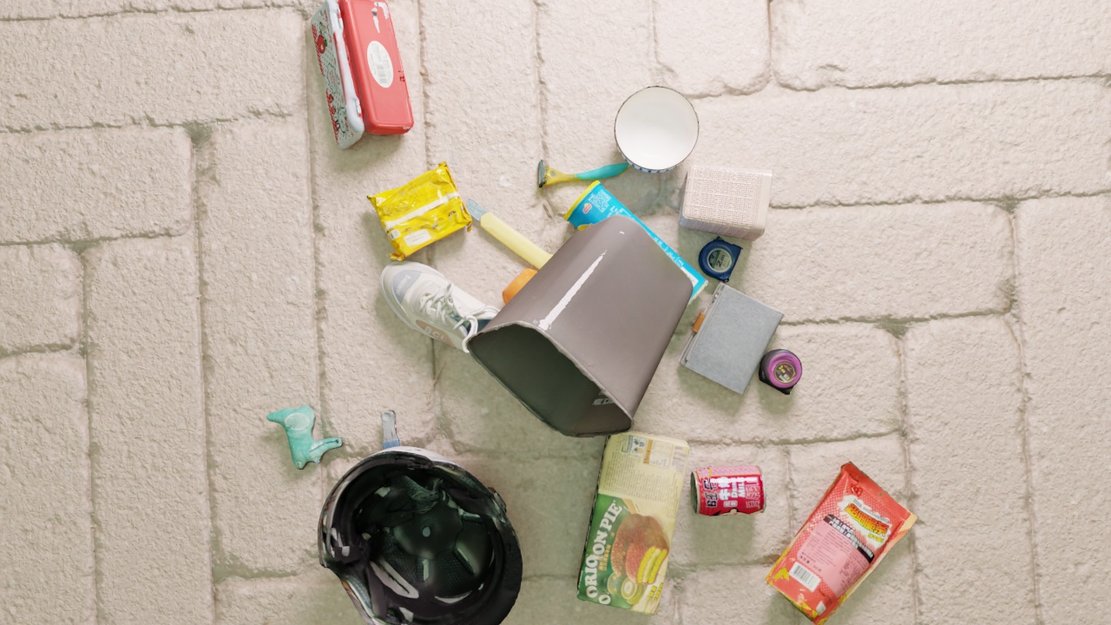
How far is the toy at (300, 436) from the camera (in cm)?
113.5
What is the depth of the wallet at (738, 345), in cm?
112.0
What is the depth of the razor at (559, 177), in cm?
113.4
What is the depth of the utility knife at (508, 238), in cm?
113.8
